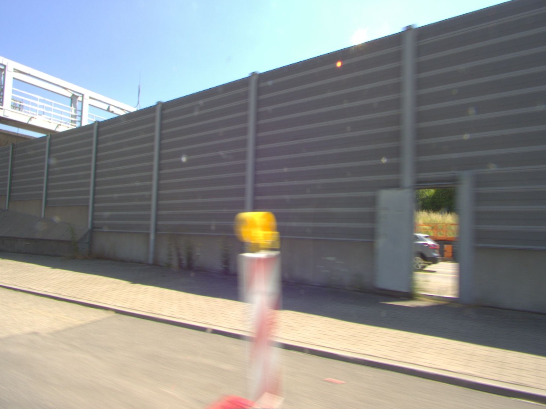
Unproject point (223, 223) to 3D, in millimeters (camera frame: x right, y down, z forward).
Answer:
(-1426, 530, 9544)

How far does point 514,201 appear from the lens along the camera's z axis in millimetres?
6035

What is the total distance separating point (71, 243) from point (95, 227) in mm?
1059

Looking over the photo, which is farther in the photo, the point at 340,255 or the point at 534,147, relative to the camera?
the point at 340,255

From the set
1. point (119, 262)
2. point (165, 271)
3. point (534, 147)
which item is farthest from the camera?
point (119, 262)

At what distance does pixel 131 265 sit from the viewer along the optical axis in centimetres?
1100

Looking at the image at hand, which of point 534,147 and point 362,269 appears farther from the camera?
point 362,269

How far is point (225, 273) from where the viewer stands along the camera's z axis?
9.12 m

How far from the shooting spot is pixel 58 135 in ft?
50.4

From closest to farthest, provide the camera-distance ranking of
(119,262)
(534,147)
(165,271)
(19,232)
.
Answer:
(534,147) → (165,271) → (119,262) → (19,232)

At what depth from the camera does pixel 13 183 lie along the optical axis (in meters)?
17.4

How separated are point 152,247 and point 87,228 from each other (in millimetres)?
4249

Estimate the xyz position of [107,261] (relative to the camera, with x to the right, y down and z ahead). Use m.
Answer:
(-6.11, 2.04, 12.06)

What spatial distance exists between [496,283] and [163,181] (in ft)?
30.7

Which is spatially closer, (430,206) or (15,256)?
(15,256)

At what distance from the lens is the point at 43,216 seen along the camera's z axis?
15.3 m

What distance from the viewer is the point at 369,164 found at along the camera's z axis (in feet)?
24.4

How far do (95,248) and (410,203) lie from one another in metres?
11.5

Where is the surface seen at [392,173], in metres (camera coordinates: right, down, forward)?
(2.51, -0.61, 7.17)

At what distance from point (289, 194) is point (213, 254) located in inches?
116

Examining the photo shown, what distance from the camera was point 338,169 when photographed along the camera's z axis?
25.6 ft

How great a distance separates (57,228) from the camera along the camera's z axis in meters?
14.0

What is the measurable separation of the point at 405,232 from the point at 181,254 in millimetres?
6604
